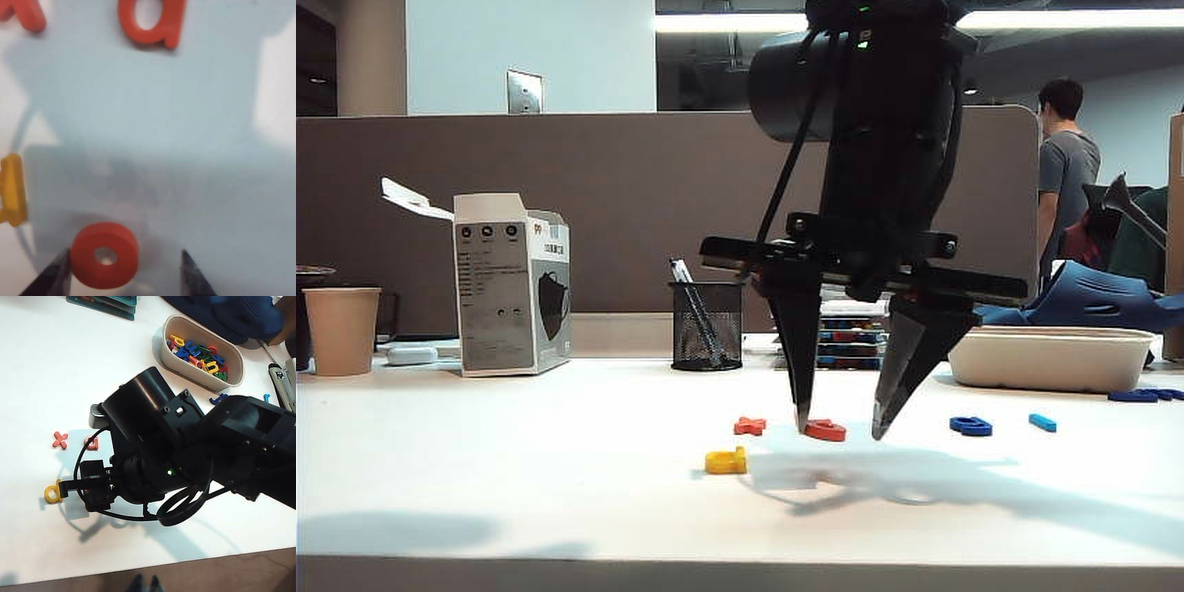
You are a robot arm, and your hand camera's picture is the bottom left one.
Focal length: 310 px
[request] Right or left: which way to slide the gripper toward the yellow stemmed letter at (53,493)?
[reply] Left.
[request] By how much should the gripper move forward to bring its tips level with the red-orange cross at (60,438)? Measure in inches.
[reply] Roughly 14.1 inches.
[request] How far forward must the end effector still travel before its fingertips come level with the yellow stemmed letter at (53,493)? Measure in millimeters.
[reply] Roughly 296 millimeters.
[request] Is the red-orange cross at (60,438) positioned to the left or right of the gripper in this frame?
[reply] Left.
